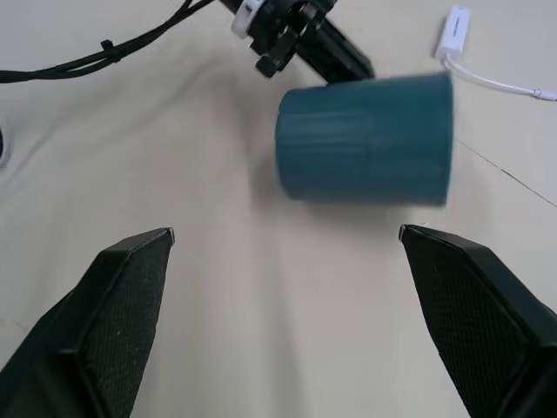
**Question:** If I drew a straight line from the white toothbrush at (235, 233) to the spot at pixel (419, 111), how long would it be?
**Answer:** I'd need a view that shows the white toothbrush, and this one doesn't.

**Question:** What's the as-the-crow-flies distance from the spot at pixel (112, 290) to the small white block at (452, 32)?
**Answer:** about 40.3 cm

**Question:** Depth-wise, which is further back, the spot at pixel (428, 267) or the spot at pixel (222, 117)?
**Answer:** the spot at pixel (222, 117)

